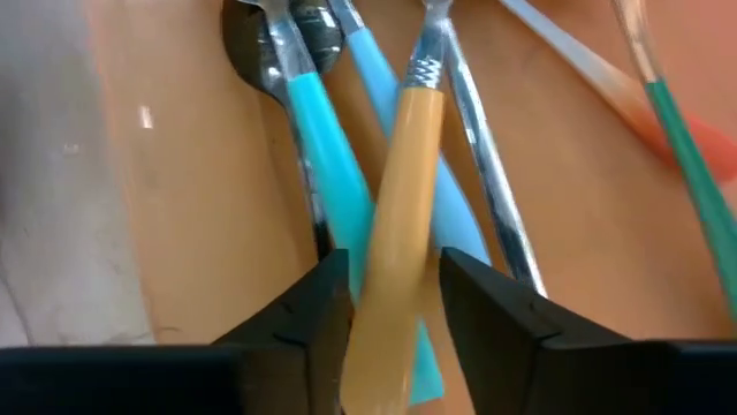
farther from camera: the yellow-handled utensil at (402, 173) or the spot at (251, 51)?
the spot at (251, 51)
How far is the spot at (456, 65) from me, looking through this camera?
128 mm
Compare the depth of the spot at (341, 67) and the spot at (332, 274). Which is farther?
the spot at (341, 67)
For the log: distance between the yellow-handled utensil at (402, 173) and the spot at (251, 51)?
68 mm
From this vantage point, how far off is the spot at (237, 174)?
146 mm
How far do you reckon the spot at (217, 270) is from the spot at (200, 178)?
37 mm
